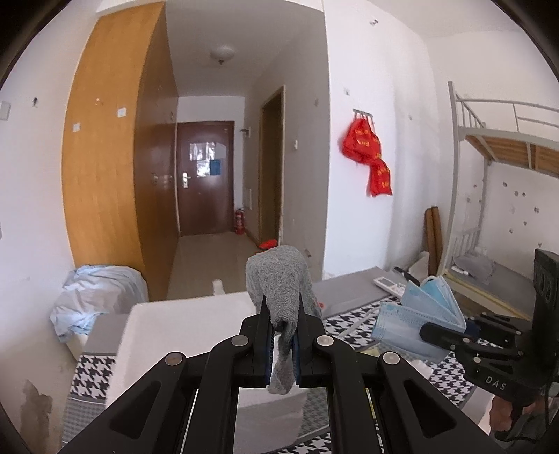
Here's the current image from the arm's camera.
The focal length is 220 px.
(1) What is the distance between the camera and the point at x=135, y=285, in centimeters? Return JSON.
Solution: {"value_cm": 108.0}
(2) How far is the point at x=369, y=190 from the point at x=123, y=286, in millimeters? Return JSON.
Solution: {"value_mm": 1844}
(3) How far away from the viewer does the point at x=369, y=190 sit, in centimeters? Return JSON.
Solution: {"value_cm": 157.8}
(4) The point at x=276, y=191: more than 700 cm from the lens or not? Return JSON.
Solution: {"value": false}
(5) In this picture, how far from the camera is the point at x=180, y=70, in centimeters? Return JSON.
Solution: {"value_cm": 192.1}
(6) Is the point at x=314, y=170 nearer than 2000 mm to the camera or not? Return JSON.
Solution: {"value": true}
